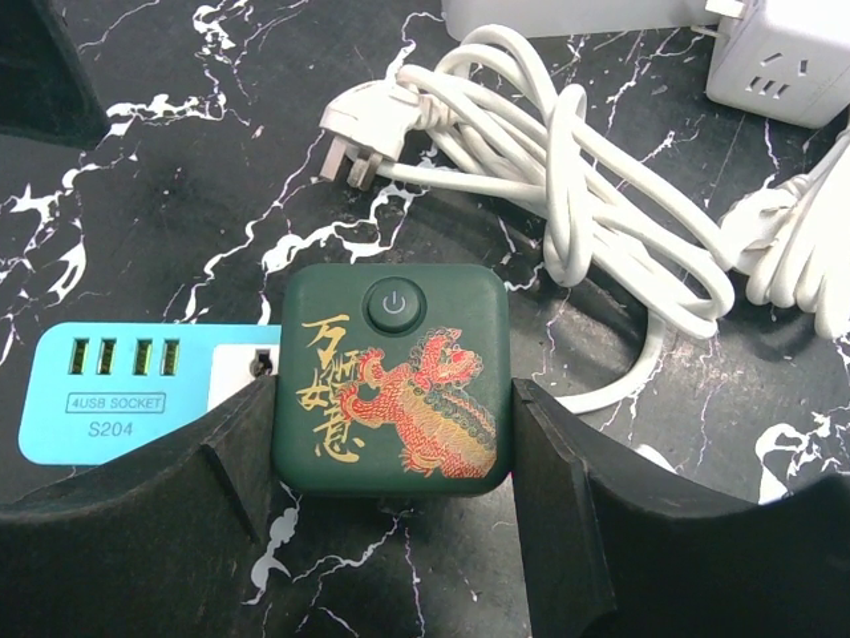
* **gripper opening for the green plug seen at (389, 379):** 5.5 centimetres
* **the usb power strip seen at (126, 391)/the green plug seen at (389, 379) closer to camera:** The green plug
